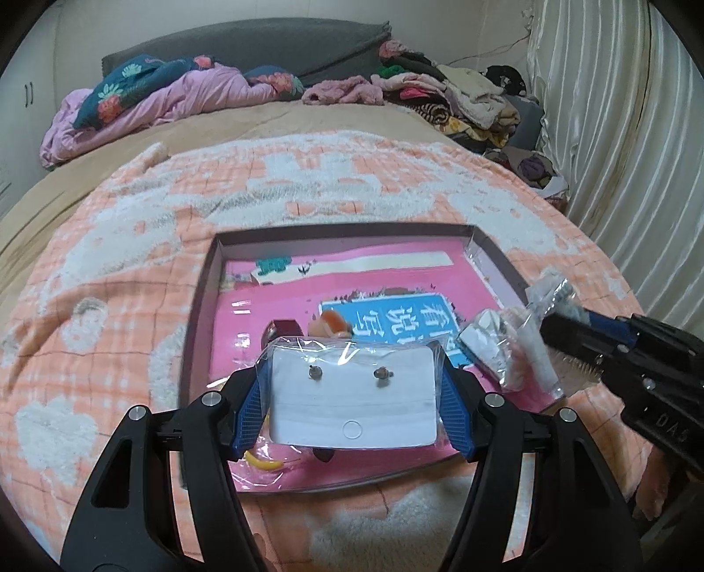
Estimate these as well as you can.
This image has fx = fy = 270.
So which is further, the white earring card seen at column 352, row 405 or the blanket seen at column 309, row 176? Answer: The blanket.
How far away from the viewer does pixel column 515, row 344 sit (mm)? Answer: Roughly 180 millimetres.
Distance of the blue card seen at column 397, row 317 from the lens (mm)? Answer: Roughly 235 millimetres.
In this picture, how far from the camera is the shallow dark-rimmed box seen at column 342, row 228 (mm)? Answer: Roughly 280 millimetres.
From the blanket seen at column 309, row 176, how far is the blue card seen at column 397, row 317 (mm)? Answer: Roughly 317 millimetres.
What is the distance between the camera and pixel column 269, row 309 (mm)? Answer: Roughly 228 millimetres.
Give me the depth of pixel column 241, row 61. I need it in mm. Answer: Roughly 1240 millimetres.
